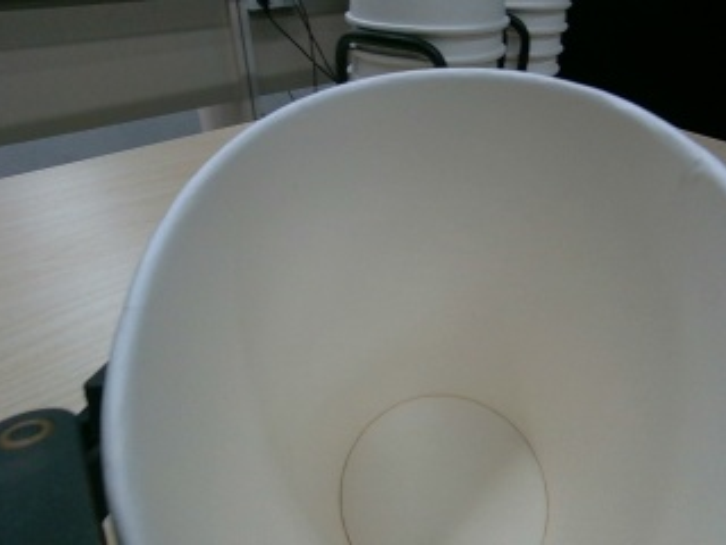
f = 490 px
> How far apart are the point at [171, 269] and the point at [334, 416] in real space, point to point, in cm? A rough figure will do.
Estimated: 8 centimetres.
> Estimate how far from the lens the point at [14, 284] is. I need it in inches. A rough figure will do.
Estimated at 12 inches.
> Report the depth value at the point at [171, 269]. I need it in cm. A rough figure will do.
Depth: 8 centimetres.
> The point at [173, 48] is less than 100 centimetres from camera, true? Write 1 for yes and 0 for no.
0
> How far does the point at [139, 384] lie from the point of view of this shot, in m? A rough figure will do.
0.07 metres or so.
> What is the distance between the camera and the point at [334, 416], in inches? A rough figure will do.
The depth is 5 inches.
